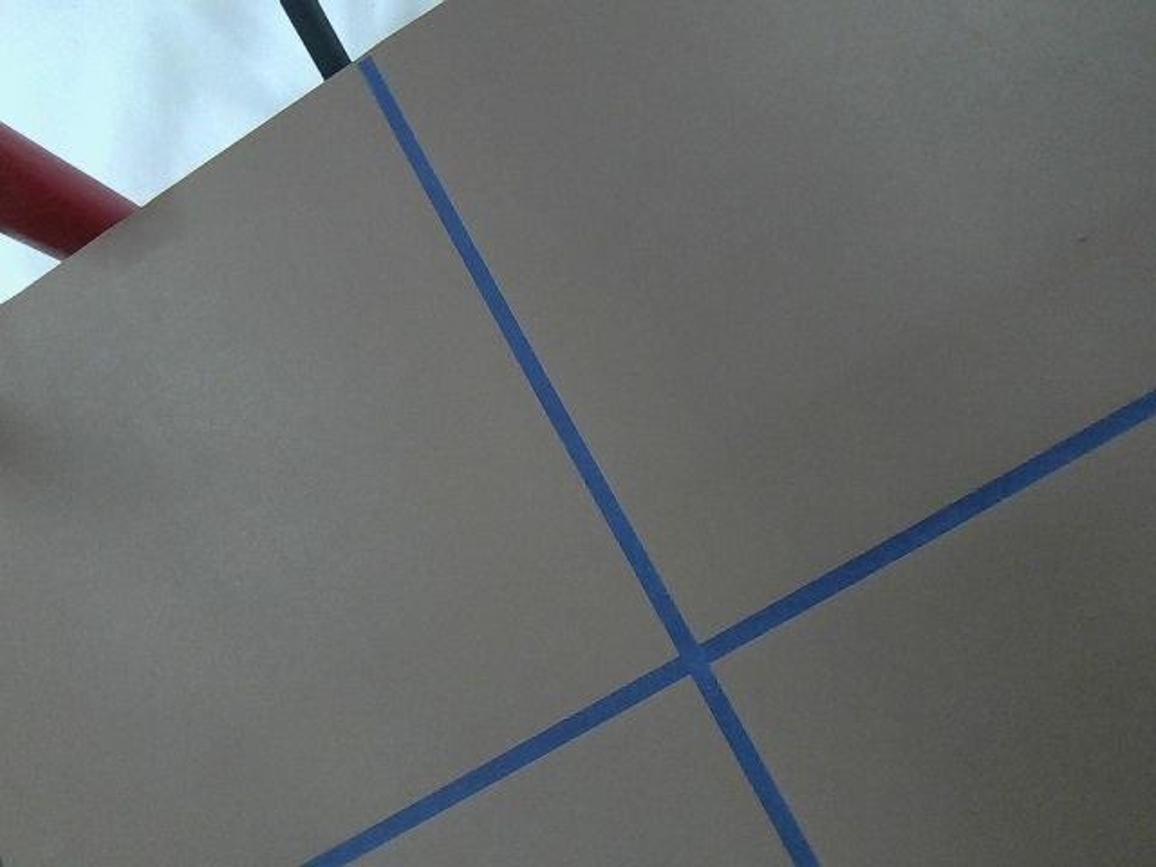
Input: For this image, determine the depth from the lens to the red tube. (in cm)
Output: I'd estimate 54.5 cm.
